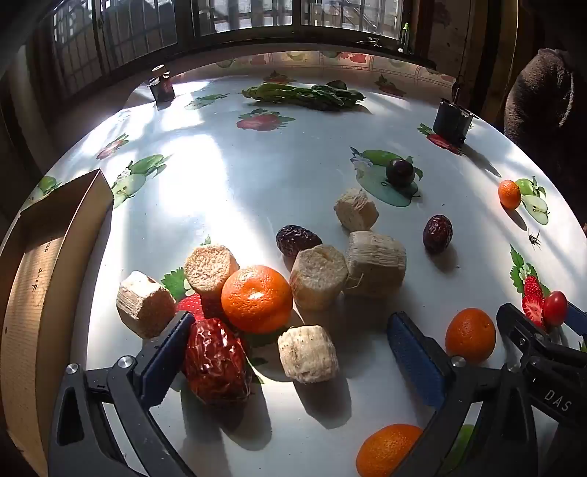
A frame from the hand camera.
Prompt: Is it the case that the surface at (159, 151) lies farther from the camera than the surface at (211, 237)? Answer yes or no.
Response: yes

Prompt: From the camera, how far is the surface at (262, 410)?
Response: 8.4 cm

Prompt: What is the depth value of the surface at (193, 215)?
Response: 15.5 cm

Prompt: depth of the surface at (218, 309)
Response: 11.2 cm

